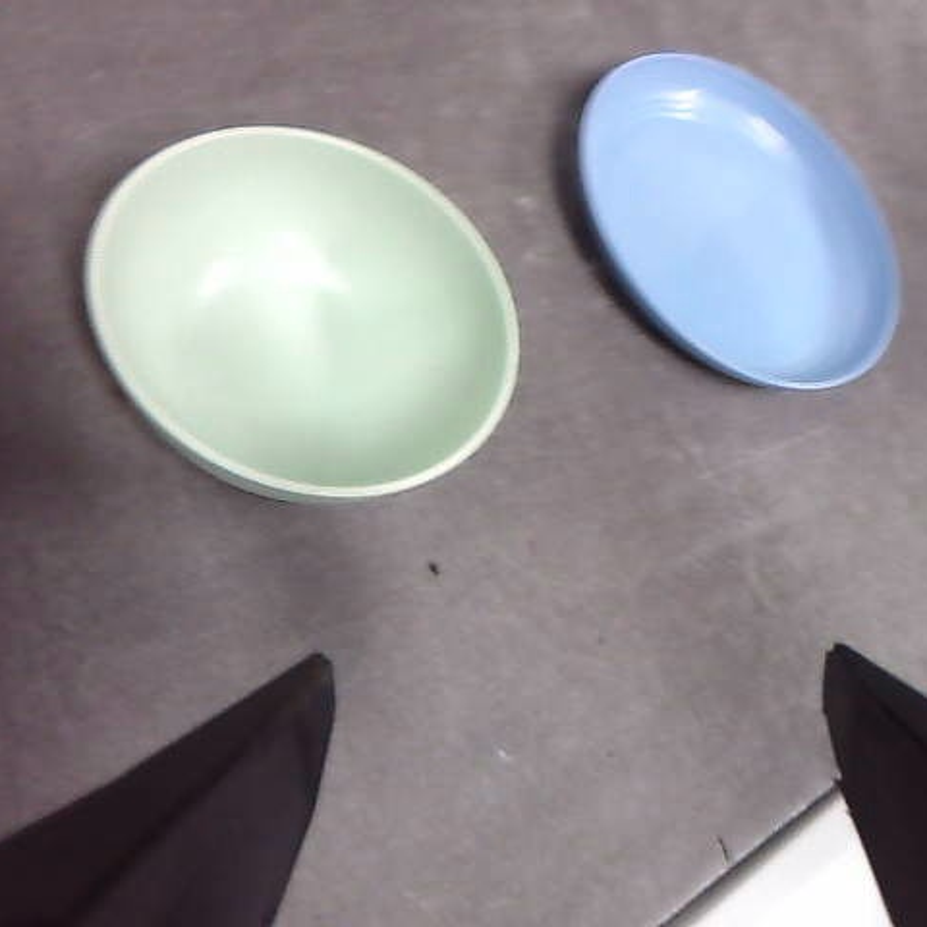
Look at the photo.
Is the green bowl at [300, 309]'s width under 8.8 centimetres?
No
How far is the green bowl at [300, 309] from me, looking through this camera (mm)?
The camera sees the green bowl at [300, 309] at a depth of 334 millimetres.
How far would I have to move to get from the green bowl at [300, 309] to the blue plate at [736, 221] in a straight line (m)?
Measured point to point, the green bowl at [300, 309] and the blue plate at [736, 221] are 0.252 metres apart.
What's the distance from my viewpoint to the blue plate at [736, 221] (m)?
The estimated depth of the blue plate at [736, 221] from the camera is 0.480 metres.
